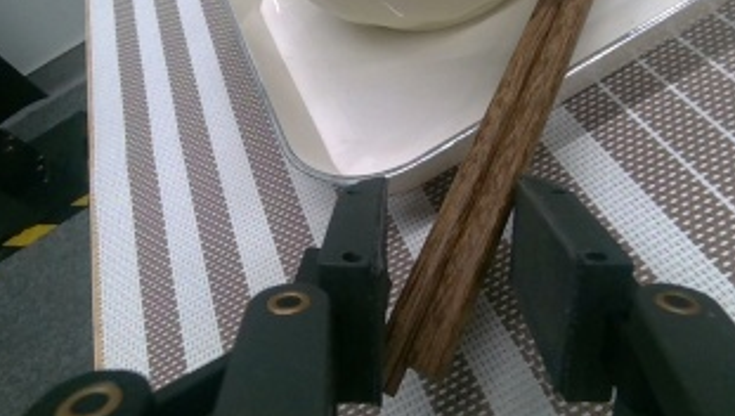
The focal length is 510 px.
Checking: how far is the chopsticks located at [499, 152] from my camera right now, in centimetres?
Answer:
Roughly 9.9 centimetres.
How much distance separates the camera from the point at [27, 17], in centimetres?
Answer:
I'd say 128.1 centimetres.
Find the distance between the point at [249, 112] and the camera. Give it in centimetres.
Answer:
18.7 centimetres, roughly.
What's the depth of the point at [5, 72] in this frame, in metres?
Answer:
It's 1.207 metres away.
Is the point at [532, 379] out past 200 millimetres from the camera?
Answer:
no
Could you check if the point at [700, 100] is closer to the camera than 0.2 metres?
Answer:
yes
